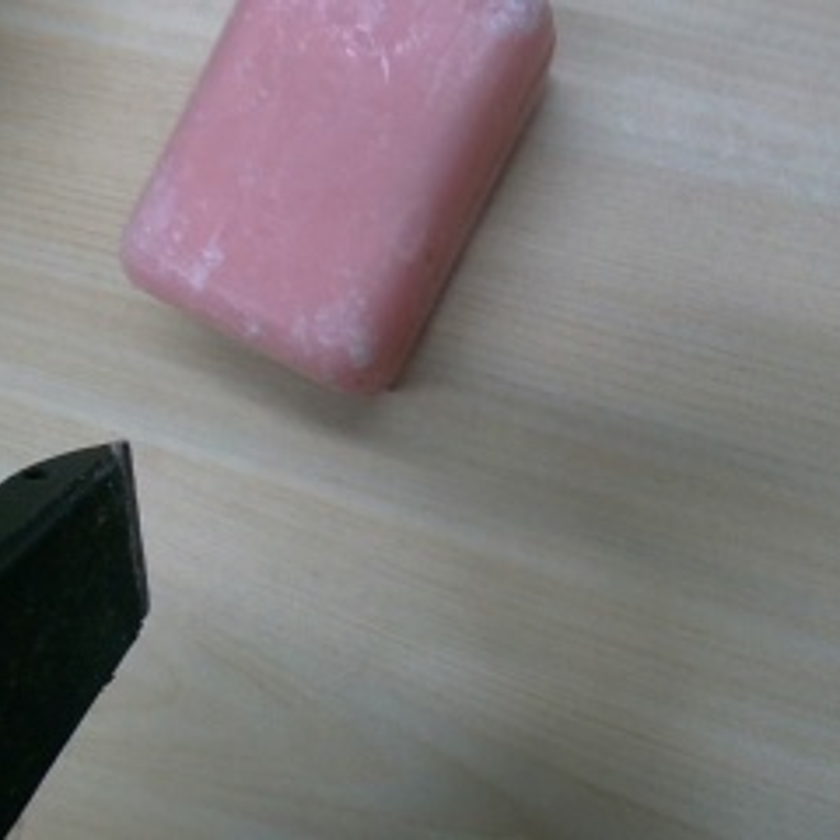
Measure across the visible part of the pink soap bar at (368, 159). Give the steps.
Actual size: about 5.3 cm
Opposite edges: (204, 77), (476, 213)
Size in the image = sqrt((476 - 204)^2 + (213 - 77)^2) = 304 px
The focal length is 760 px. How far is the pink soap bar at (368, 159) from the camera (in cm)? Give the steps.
Distance from the camera = focal length * actual size / size in the image = 760 * 5.3 / 304 = 13.2 cm
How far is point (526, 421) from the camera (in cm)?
14.9
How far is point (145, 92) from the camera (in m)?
0.167
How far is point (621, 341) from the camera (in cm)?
14.7
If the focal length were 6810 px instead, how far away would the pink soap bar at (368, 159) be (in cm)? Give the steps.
Distance from the camera = focal length * actual size / size in the image = 6810 * 5.3 / 304 = 118.7 cm
